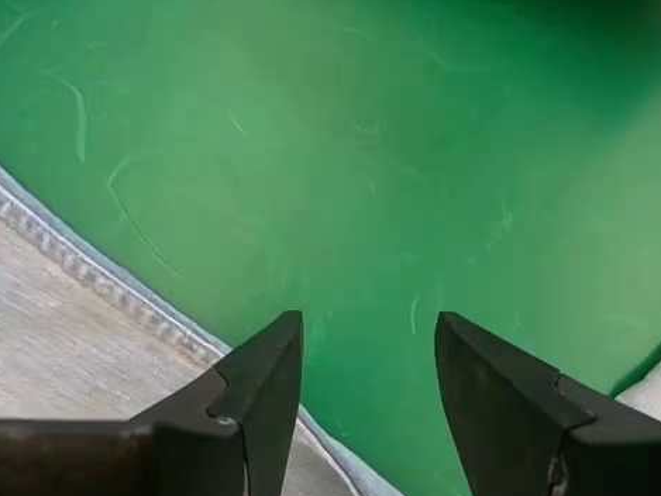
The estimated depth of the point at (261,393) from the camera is 6.6 cm.
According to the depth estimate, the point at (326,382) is 20.5 cm from the camera.
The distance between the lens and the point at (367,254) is 22.1 cm.
